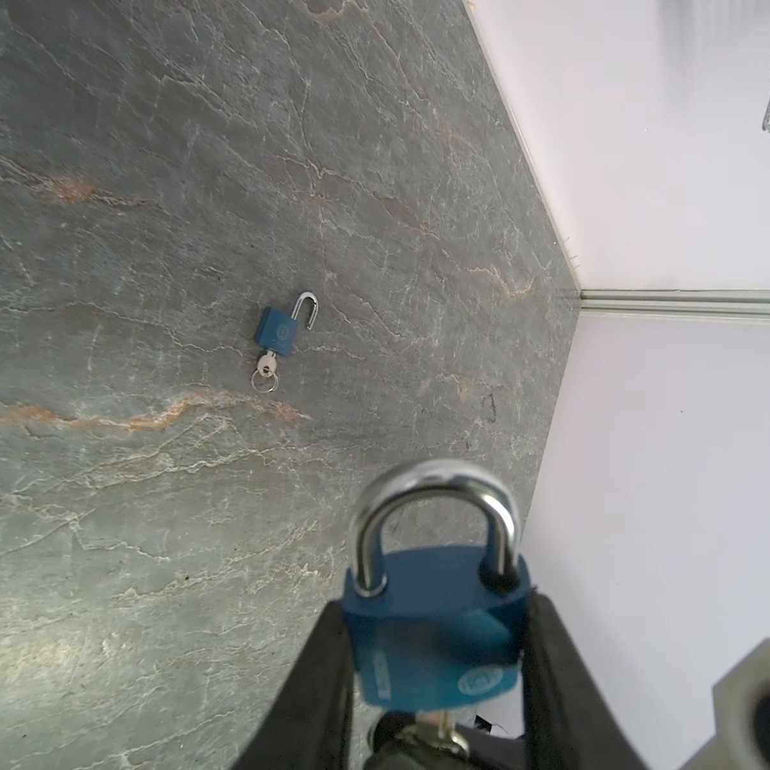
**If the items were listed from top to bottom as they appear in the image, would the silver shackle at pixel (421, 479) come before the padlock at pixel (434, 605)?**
yes

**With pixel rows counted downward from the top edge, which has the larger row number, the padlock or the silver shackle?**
the padlock

